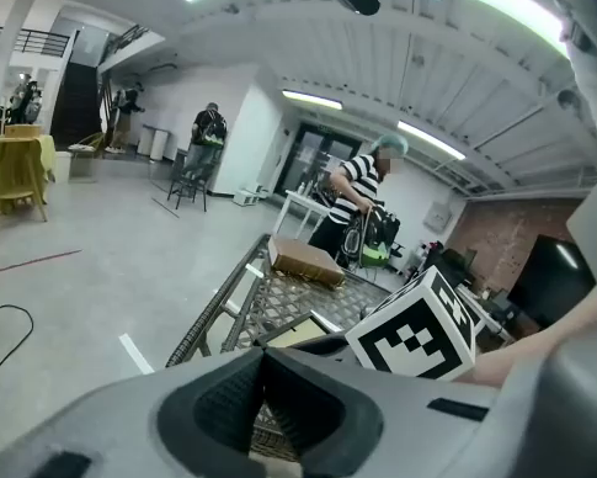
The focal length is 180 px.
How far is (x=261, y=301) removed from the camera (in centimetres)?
34.4

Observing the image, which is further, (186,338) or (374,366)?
(186,338)

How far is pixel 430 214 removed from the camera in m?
4.429

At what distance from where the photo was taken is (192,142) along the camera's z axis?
2.435 m

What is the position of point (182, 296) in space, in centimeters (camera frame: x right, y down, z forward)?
(-71.4, 35.4, 97.8)

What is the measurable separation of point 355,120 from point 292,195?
3241 millimetres

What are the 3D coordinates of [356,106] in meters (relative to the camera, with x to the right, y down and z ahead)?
(1.163, -2.487, 3.195)

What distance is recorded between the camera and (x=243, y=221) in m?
2.865

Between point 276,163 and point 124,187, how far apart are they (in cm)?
374.1

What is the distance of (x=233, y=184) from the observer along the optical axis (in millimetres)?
3799

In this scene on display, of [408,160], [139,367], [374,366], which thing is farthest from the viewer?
[408,160]

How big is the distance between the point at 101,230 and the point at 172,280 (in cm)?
85.4

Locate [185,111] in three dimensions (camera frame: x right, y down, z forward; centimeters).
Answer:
(-236.4, -294.9, 327.5)

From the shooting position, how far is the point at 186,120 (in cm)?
329.8

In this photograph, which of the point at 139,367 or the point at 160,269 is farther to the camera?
the point at 160,269

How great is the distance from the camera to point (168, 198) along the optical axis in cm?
224.6

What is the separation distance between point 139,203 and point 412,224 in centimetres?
558.1

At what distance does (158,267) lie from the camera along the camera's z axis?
1.067 m

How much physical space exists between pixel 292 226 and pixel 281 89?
2.975m

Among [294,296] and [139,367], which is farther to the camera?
[139,367]

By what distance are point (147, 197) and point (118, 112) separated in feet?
9.526

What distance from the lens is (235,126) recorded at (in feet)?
10.210

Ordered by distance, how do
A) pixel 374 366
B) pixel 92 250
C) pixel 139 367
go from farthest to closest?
pixel 92 250 → pixel 139 367 → pixel 374 366
